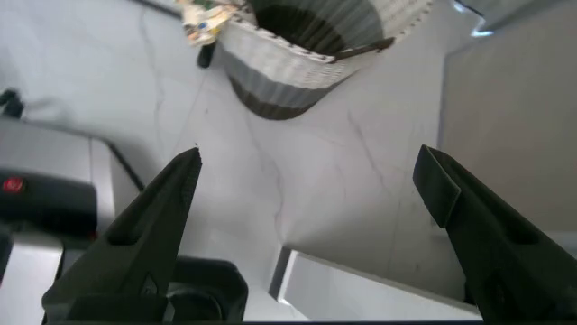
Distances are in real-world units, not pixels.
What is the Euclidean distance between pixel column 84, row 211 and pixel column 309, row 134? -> 682 mm
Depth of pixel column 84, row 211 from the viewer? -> 565 mm
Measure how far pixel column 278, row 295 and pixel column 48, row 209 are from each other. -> 608 mm
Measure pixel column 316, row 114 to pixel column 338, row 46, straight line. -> 233 mm
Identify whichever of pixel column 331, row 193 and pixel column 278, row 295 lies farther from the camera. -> Pixel column 331, row 193
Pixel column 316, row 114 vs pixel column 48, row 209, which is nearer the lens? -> Pixel column 48, row 209
